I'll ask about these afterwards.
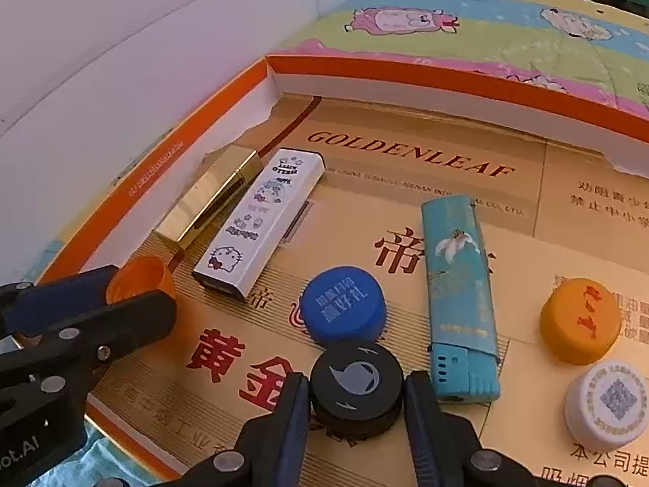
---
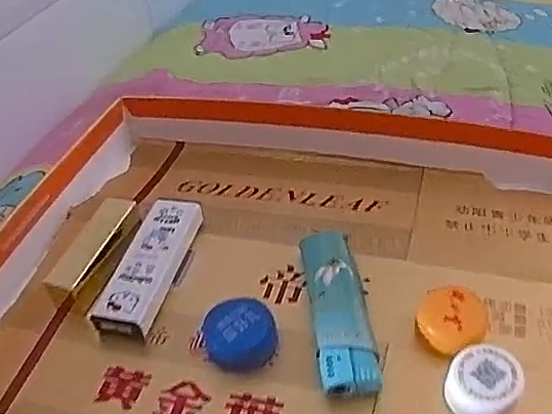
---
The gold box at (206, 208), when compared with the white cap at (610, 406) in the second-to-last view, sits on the left.
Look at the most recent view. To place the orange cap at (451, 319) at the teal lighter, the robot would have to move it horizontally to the left in the image.
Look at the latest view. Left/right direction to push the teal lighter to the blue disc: left.
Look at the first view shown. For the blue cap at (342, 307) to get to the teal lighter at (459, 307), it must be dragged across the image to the right.
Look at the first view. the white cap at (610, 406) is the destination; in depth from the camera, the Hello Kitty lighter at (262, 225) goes closer
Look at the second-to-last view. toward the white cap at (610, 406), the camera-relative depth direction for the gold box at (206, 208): closer
